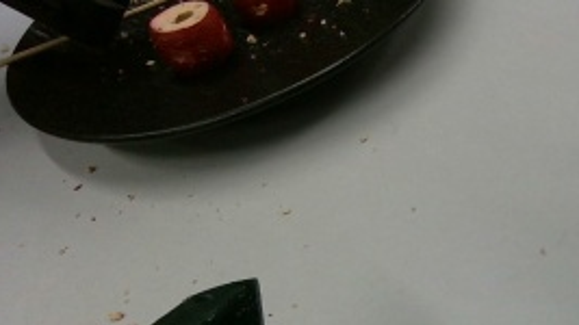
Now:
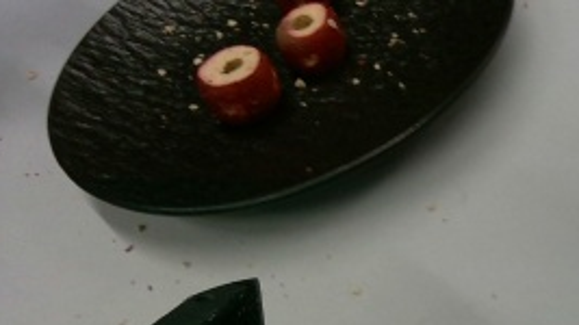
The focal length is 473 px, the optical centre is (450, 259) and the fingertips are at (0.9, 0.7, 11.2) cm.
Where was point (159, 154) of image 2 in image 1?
[111, 100]
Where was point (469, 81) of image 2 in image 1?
[403, 16]
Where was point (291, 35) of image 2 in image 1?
out of view
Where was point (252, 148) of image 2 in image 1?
[199, 92]
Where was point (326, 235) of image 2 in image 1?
[264, 167]
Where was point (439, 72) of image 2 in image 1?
[376, 19]
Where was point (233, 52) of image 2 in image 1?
[185, 7]
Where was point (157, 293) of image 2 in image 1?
[99, 223]
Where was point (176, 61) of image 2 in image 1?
[138, 27]
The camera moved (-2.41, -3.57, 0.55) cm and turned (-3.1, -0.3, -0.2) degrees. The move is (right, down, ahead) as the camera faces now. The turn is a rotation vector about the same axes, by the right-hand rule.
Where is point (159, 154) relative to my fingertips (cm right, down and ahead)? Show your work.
Same point in image 1: (111, 100)
Lens distortion: small
Corrected for the turn = (111, 100) rotated by (3.1, 0.3, 0.2) degrees = (109, 70)
Disparity in y = 70 - 154 = -84 px
Pixels from centre = 70 - 259 = -189 px
Depth = (focal length * move down - pixels from centre * move ahead) / disparity = (473 * (-3.57) - (-189) * 0.55) / (-84) = (-1688.61 - (-103.95)) / (-84) = -1584.66 / (-84) = 18.9 cm
Right of the camera = (x - centre x) * depth / focal length = (159 - 450) * 18.9 / 473 = -11.6 cm
Down from the camera = (y - centre y) * depth / focal length = (154 - 259) * 18.9 / 473 = -4.2 cm
From the fingertips = (right, down, depth) - fingertips = (-11.6, -4.2, 18.9) - (0.9, 0.7, 11.2) = (-12.5, -4.9, 7.7) cm
Would closing now pinch that exact spot? no
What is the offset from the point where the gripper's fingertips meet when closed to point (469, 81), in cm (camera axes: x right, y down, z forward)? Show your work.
Same point in image 1: (403, 16)
Lens distortion: small
Corrected for the turn = (403, 16) rotated by (3.1, 0.3, 0.2) degrees = (405, -17)
Disparity in y = -17 - 81 = -98 px
Pixels from centre = -17 - 259 = -276 px
Depth = (focal length * move down - pixels from centre * move ahead) / disparity = (473 * (-3.57) - (-276) * 0.55) / (-98) = (-1688.61 - (-151.8)) / (-98) = -1536.81 / (-98) = 15.7 cm
Right of the camera = (x - centre x) * depth / focal length = (469 - 450) * 15.7 / 473 = 0.6 cm
Down from the camera = (y - centre y) * depth / focal length = (81 - 259) * 15.7 / 473 = -5.9 cm
From the fingertips = (right, down, depth) - fingertips = (0.6, -5.9, 15.7) - (0.9, 0.7, 11.2) = (-0.3, -6.6, 4.5) cm
Would closing now pinch that exact spot? no
